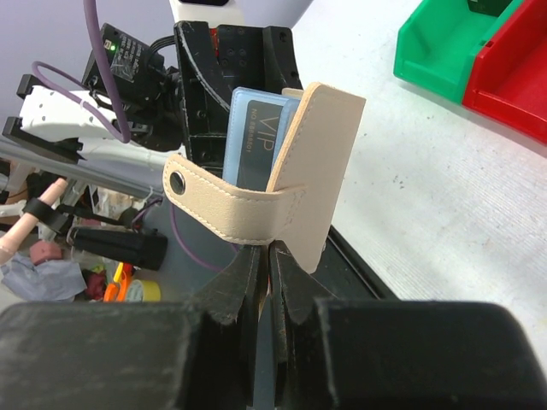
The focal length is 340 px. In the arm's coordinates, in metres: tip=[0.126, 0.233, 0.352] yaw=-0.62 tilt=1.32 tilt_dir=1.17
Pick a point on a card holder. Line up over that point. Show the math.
Card holder: pixel (293, 213)
Spot straight below the gripper: (265, 246)
Error right in the picture ≈ 0.016 m
Error up in the picture ≈ 0.012 m
Picture right, in the arm's axes = (cos(yaw), sin(yaw)) = (cos(-0.62), sin(-0.62)) = (0.814, -0.581)
Picture up, in the arm's axes = (-sin(yaw), cos(yaw)) = (0.581, 0.814)
Move = error right · picture right + error up · picture up = 0.016 · (0.814, -0.581) + 0.012 · (0.581, 0.814) = (0.020, 0.000) m
New position = tip + move = (0.126, 0.233) + (0.020, 0.000) = (0.146, 0.233) m
Length of the move = √(0.020² + 0.000²) = 0.02000 m
Already lined up (within 0.02 m)? 0.02000 ≥ 0.02, so no
